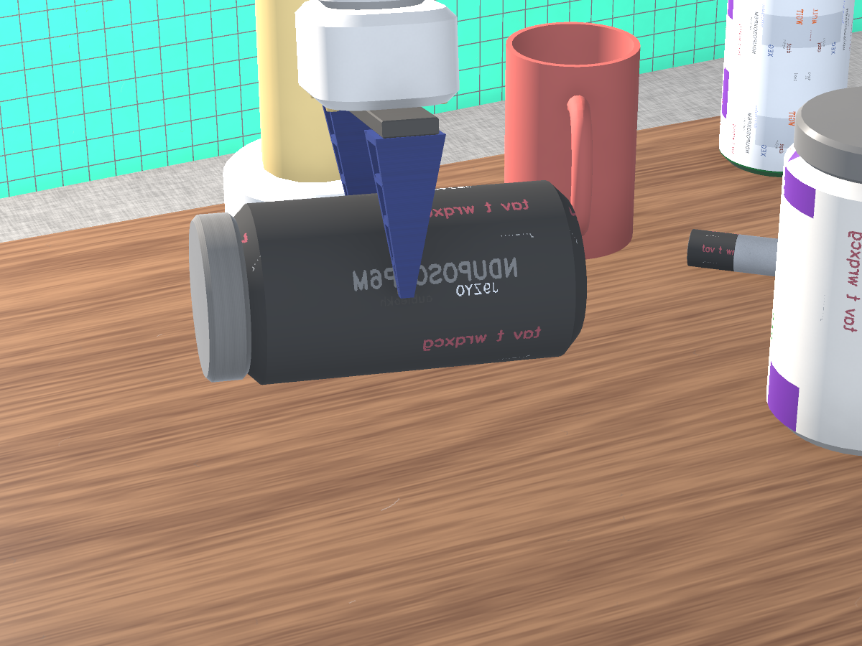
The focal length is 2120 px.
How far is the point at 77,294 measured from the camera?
3.330ft

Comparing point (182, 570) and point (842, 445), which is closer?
point (182, 570)

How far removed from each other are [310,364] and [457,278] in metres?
0.061

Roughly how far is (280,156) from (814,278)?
12.14 inches

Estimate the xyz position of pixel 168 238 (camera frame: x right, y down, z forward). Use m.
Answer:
(-0.132, -0.043, 1.072)

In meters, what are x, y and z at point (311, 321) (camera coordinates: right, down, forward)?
(-0.042, 0.000, 0.752)

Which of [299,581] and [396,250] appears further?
[299,581]

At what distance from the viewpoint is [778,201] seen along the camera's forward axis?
110.9 cm

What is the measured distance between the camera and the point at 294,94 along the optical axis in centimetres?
102.6

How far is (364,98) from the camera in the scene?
736 mm

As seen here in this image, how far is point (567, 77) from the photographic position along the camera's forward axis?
1.004m

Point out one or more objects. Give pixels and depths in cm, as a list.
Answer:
- jar (348, 304): 75.3 cm

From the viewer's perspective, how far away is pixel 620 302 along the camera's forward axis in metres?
1.004

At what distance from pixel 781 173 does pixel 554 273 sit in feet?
1.299

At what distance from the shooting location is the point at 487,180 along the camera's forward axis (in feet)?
3.727

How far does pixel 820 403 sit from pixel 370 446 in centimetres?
18.6

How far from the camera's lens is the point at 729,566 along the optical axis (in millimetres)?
803

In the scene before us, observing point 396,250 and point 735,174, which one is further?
point 735,174
